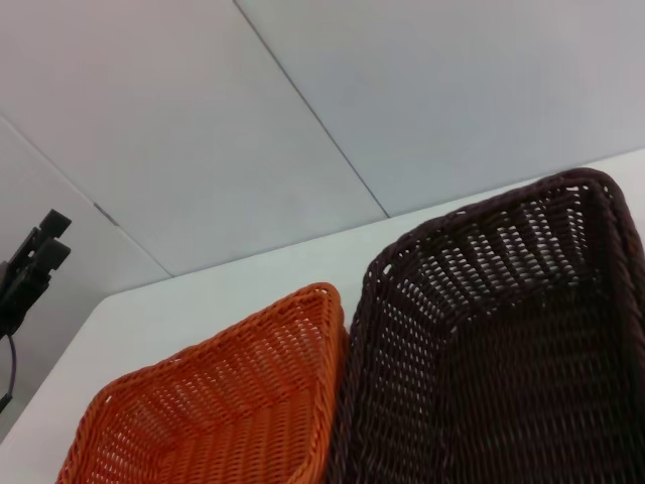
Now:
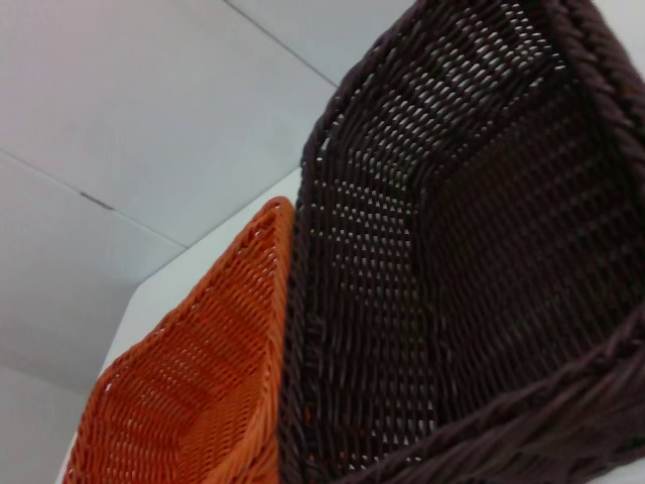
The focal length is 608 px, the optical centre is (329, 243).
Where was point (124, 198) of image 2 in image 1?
[134, 219]
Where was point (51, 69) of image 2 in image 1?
[124, 101]
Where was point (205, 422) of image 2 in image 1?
[190, 451]
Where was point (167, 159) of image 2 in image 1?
[192, 201]
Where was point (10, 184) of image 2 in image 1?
[28, 177]
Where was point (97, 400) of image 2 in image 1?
[98, 409]
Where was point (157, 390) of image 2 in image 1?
[151, 412]
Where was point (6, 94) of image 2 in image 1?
[69, 106]
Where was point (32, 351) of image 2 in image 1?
out of view
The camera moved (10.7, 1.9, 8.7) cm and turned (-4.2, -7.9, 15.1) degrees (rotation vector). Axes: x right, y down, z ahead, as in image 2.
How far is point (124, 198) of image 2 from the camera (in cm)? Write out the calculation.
Same point in image 1: (134, 219)
Lens distortion: small
Corrected for the turn = (134, 219) rotated by (4.2, 7.9, -15.1) degrees = (217, 216)
Shift in x = 217 - 124 = 93 px
Pixels from centre = 217 - 329 = -112 px
Depth = (focal length * move right - pixels from centre * move ahead) / shift = (608 * 10.7 - (-112) * 8.7) / 93 = (6505.6 - (-974.4)) / 93 = 7480 / 93 = 80.4 cm
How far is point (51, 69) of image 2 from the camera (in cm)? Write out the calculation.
Same point in image 1: (124, 101)
Lens distortion: small
Corrected for the turn = (124, 101) rotated by (4.2, 7.9, -15.1) degrees = (176, 107)
Shift in x = 176 - 51 = 125 px
Pixels from centre = 176 - 329 = -153 px
Depth = (focal length * move right - pixels from centre * move ahead) / shift = (608 * 10.7 - (-153) * 8.7) / 125 = (6505.6 - (-1331.1)) / 125 = 7836.7 / 125 = 62.7 cm
